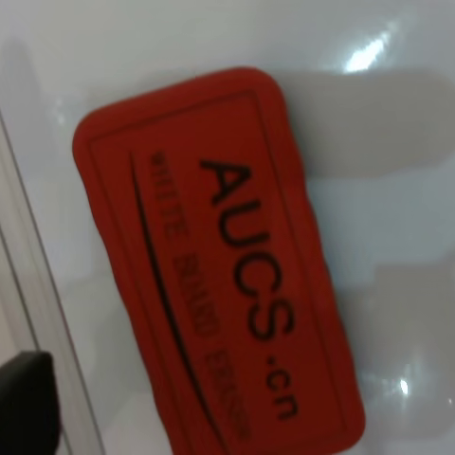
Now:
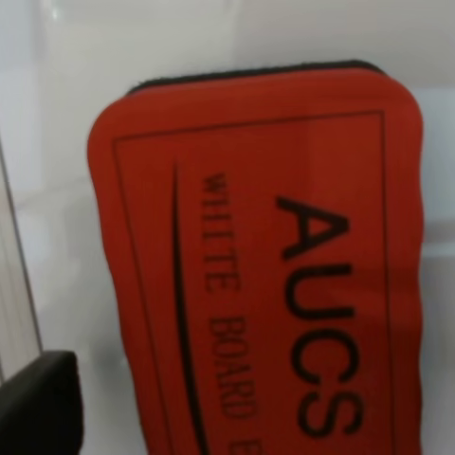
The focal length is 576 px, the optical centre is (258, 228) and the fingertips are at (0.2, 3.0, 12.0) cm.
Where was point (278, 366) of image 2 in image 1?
[226, 287]
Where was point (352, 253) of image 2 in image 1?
[257, 192]
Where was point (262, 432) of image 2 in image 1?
[226, 343]
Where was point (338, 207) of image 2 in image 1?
[240, 160]
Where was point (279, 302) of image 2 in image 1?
[216, 238]
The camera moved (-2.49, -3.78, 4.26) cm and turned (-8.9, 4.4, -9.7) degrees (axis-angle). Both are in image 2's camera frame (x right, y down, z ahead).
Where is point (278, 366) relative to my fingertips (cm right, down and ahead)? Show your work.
Same point in image 1: (226, 287)
Lens distortion: small
Corrected for the turn = (226, 287) rotated by (8.9, -4.4, 9.7) degrees = (180, 188)
Shift in y = 188 - 366 = -178 px
Pixels from centre = 188 - 228 = -40 px
Depth = (focal length × move down - pixels from centre × move ahead) / shift = (576 × (-3.78) - (-40) × 4.26) / (-178) = (-2177.28 - (-170.4)) / (-178) = -2006.88 / (-178) = 11.3 cm
Right of the camera = (x - centre x) × depth / focal length = (278 - 258) × 11.3 / 576 = 0.4 cm
Down from the camera = (y - centre y) × depth / focal length = (366 - 228) × 11.3 / 576 = 2.7 cm
From the fingertips = (right, down, depth) - fingertips = (0.4, 2.7, 11.3) - (0.2, 3.0, 12.0) = (0.2, -0.3, -0.7) cm
Is that point where the fingertips would close? yes
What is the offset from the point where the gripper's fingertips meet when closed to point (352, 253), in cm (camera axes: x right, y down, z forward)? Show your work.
Same point in image 1: (257, 192)
Lens distortion: small
Corrected for the turn = (257, 192) rotated by (8.9, -4.4, 9.7) degrees = (226, 97)
Shift in y = 97 - 253 = -156 px
Pixels from centre = 97 - 228 = -131 px
Depth = (focal length × move down - pixels from centre × move ahead) / shift = (576 × (-3.78) - (-131) × 4.26) / (-156) = (-2177.28 - (-558.06)) / (-156) = -1619.22 / (-156) = 10.4 cm
Right of the camera = (x - centre x) × depth / focal length = (352 - 258) × 10.4 / 576 = 1.7 cm
Down from the camera = (y - centre y) × depth / focal length = (253 - 228) × 10.4 / 576 = 0.5 cm
From the fingertips = (right, down, depth) - fingertips = (1.7, 0.5, 10.4) - (0.2, 3.0, 12.0) = (1.5, -2.5, -1.6) cm
Is that point where the fingertips would close? no
